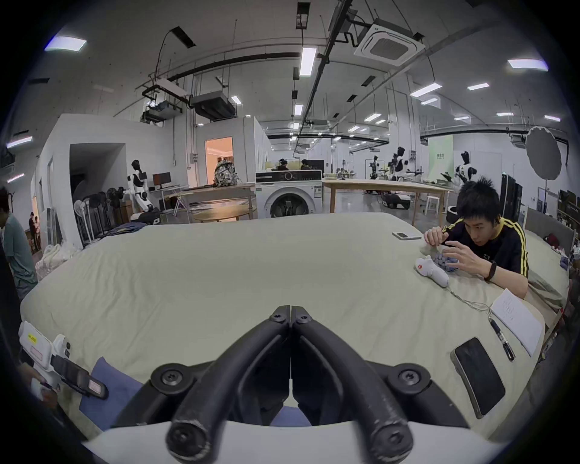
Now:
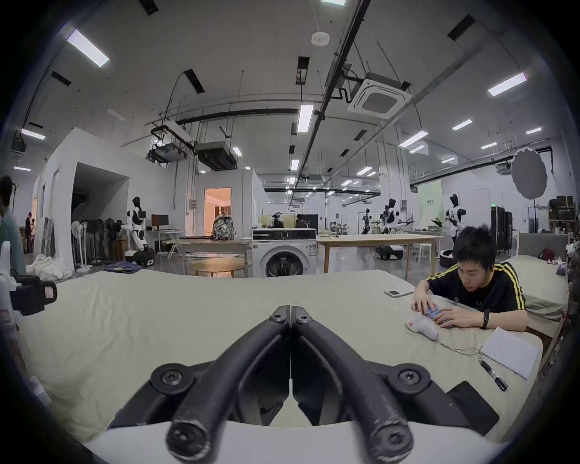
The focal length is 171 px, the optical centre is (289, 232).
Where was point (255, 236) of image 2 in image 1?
[258, 179]
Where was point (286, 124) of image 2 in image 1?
[287, 69]
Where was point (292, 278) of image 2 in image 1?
[297, 222]
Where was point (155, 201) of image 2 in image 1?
[155, 160]
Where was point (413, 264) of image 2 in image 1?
[420, 215]
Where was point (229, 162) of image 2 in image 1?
[228, 112]
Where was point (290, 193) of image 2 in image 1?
[294, 139]
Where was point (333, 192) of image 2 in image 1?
[339, 138]
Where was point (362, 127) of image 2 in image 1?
[370, 73]
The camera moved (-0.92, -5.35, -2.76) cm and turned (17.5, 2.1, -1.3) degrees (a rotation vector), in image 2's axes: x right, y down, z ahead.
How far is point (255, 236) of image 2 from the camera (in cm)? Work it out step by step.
Match in image 1: (258, 179)
Lens distortion: small
With the camera's turn undone = (258, 179) rotated by (-17.5, -2.1, 1.3) degrees = (254, 232)
Parallax in y = 232 − 236 = -4 px, too small to triangulate
Depth by eye ≈ 150.0 cm
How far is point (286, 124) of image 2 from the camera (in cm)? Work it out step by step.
Match in image 1: (287, 69)
Lens distortion: too large to triangulate
Depth by eye ≈ 619.9 cm
